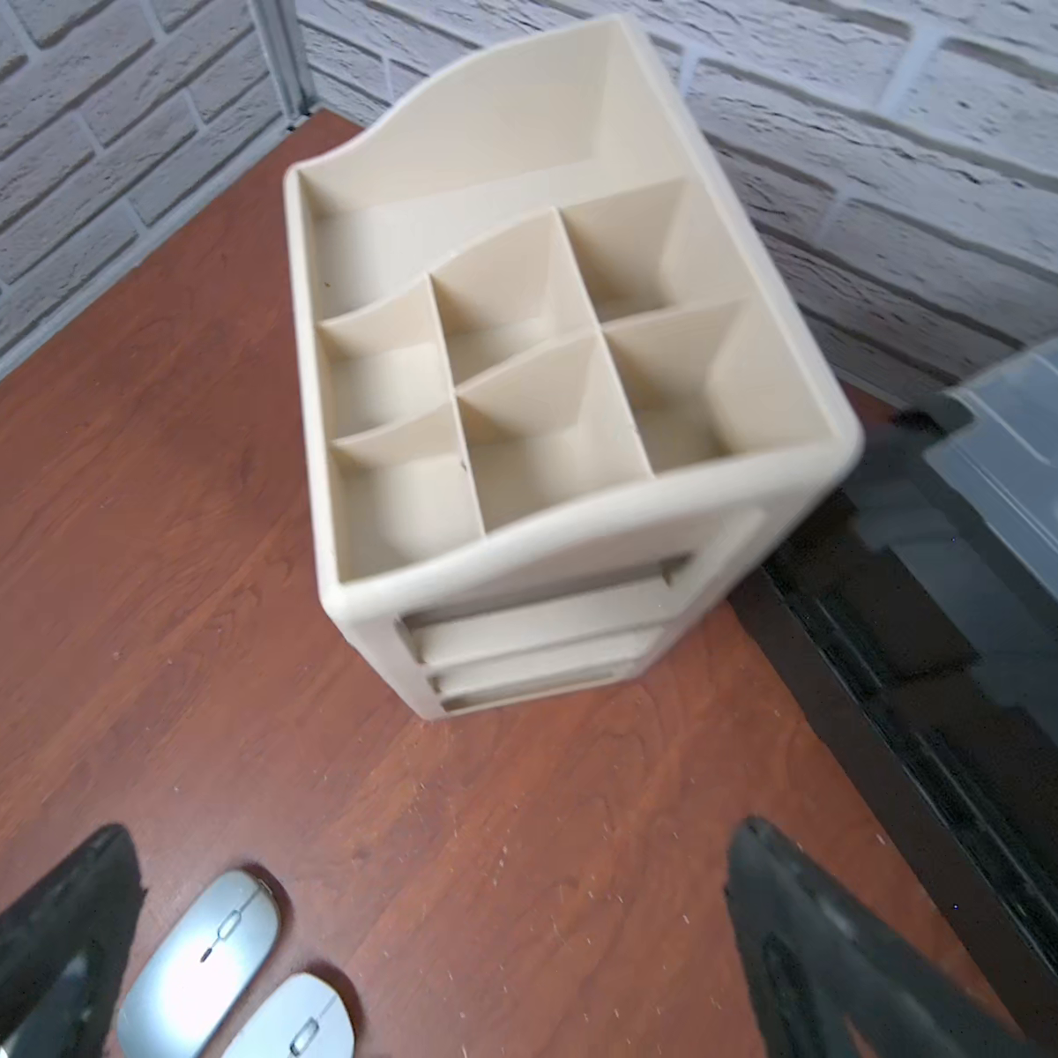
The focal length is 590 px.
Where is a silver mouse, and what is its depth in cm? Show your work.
Position in the image: (197, 975)
Opposite edges: (159, 946), (236, 999)
Size in pixels = √((236 - 159)² + (999 - 946)²) = 93 px
Physical size ≈ 5.8 cm
Depth = focal length × physical size / size in pixels = 590 × 5.8 / 93 = 36.8 cm
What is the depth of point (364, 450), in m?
0.224
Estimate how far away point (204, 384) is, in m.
0.546
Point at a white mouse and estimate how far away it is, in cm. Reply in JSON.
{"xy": [297, 1023], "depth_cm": 34.4}
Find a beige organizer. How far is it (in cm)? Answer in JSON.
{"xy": [579, 416], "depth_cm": 23.5}
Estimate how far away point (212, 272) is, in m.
0.594
